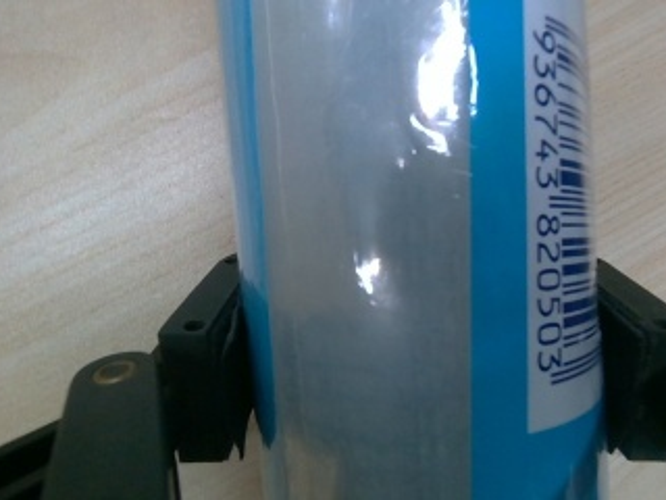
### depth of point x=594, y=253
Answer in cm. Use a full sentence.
The range from the camera to point x=594, y=253 is 6.8 centimeters.

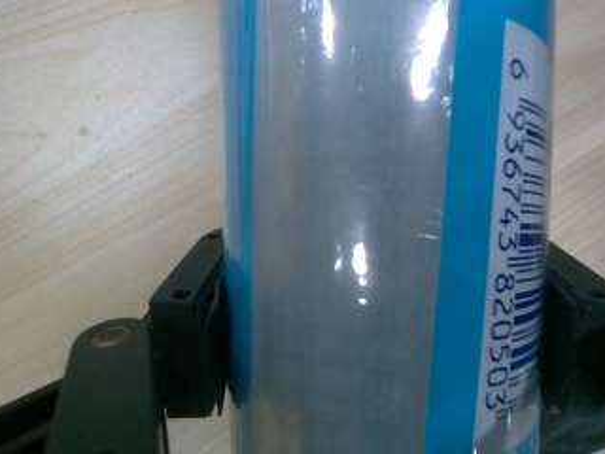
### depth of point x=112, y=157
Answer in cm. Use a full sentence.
The range from the camera to point x=112, y=157 is 17.1 centimeters.

